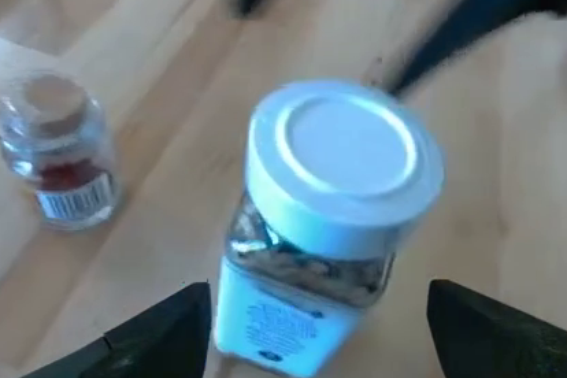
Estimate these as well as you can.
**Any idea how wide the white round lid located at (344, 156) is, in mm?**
43mm.

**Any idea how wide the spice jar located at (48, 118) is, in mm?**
37mm.

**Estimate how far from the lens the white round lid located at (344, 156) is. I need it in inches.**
3.8in.

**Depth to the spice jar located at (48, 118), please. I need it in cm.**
15.3cm.

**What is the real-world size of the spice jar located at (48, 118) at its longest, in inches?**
2.6in.

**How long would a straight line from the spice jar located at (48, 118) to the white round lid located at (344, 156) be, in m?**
0.112m.

